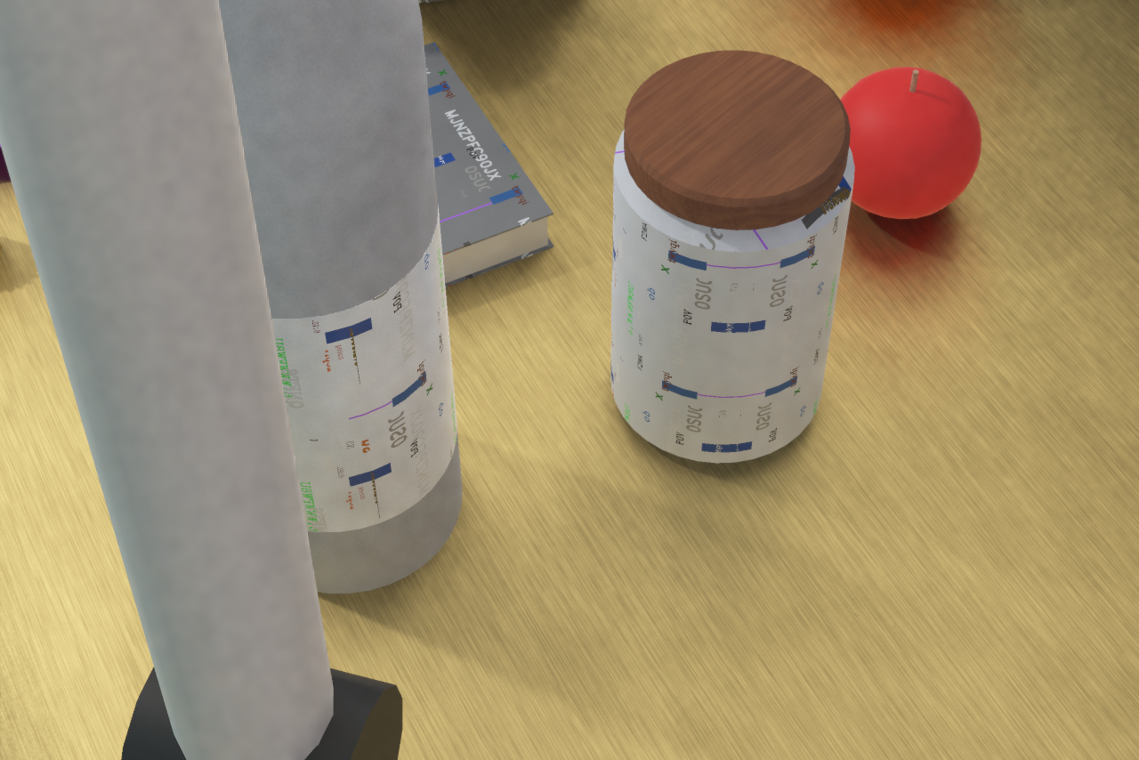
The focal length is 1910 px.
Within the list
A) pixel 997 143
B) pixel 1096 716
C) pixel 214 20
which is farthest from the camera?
pixel 997 143

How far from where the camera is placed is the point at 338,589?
0.702m

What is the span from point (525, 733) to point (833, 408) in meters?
0.188

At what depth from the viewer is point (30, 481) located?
0.738 meters

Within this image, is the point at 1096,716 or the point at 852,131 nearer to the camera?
the point at 1096,716

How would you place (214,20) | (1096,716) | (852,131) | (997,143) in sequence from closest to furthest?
(214,20), (1096,716), (852,131), (997,143)

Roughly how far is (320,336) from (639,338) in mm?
149

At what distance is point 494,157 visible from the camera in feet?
2.683

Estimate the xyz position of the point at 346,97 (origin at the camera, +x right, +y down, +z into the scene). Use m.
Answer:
(-0.062, -0.078, 0.527)

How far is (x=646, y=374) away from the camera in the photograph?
2.331ft

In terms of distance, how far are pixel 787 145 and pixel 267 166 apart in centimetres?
19.4

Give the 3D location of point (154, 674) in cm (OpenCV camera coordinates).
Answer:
(-11.6, 8.2, 53.2)

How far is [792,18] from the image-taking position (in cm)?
90.6

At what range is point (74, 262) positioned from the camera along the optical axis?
366 mm

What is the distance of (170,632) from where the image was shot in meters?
0.463

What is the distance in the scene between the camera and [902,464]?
740mm

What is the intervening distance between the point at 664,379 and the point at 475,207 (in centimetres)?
14.0

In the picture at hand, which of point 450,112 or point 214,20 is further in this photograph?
point 450,112

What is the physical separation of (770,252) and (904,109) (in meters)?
0.168

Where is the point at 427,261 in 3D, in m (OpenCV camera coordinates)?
(-0.045, -0.038, 0.605)

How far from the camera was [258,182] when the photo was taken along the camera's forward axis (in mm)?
538

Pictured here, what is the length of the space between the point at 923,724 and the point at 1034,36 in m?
0.375
